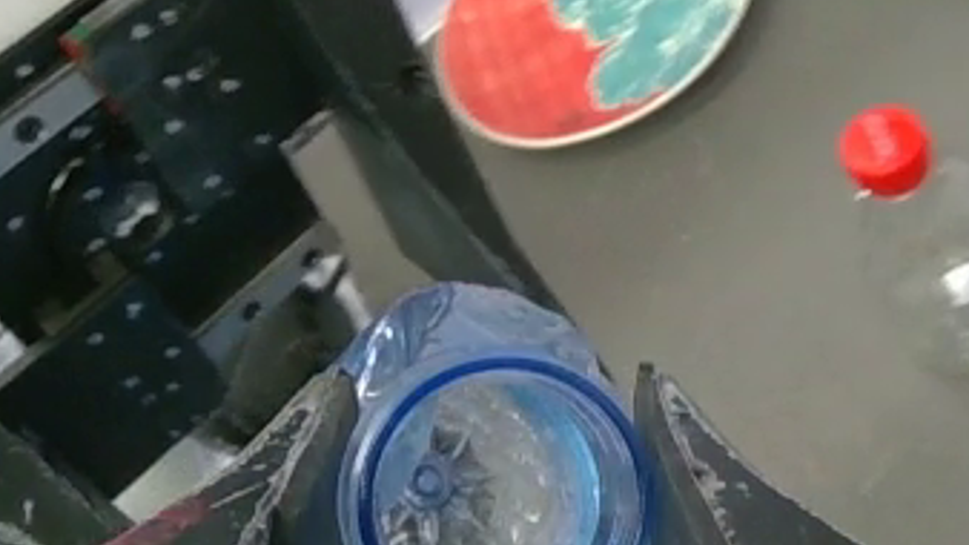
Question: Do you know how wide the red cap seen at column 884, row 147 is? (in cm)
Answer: Looks like 3 cm.

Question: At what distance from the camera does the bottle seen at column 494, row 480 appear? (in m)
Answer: Estimated at 0.13 m.

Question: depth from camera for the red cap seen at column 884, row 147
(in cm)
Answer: Roughly 39 cm from the viewpoint.

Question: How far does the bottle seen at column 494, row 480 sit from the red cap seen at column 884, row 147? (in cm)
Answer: About 29 cm.

